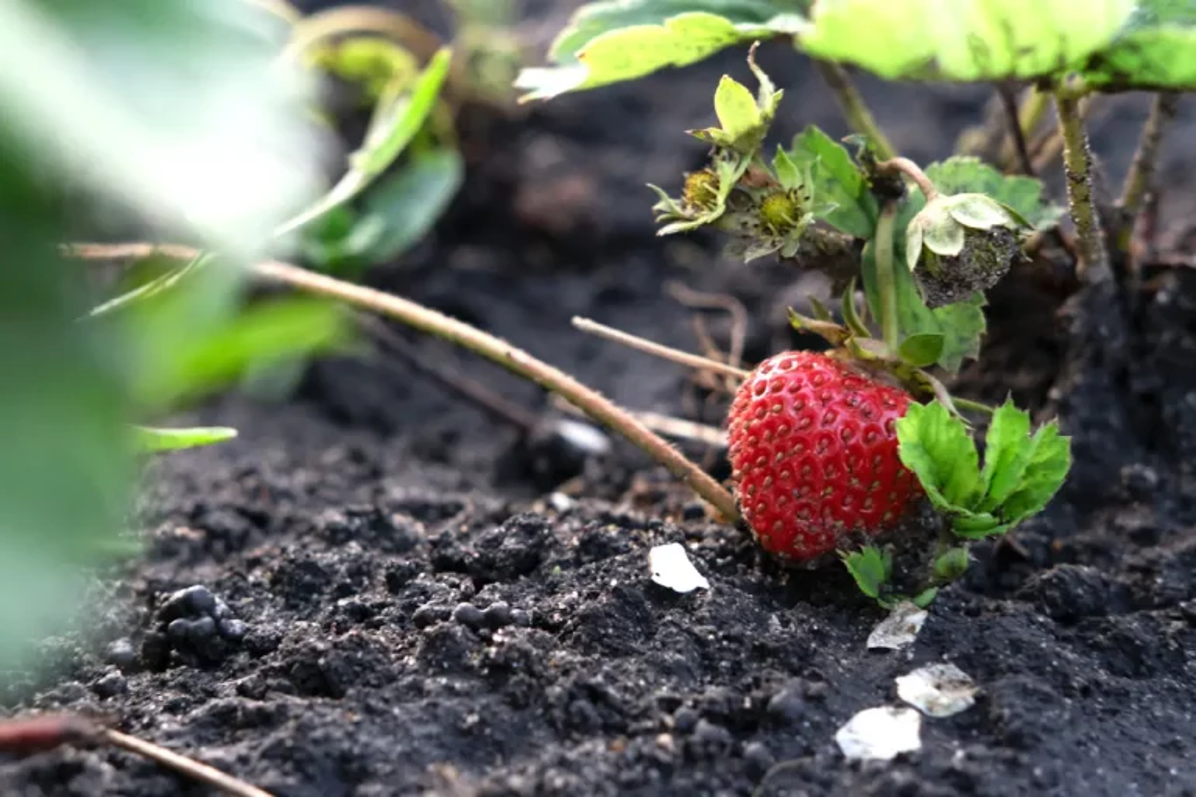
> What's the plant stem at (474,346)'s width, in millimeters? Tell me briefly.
It measures about 3 mm.
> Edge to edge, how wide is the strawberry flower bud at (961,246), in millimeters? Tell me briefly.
Close to 15 mm.
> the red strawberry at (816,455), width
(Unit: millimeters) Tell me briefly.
30 mm
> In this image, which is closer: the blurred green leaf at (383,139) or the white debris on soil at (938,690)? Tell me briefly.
The nearer one is the white debris on soil.
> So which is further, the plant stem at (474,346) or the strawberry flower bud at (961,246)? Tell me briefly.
That's the plant stem.
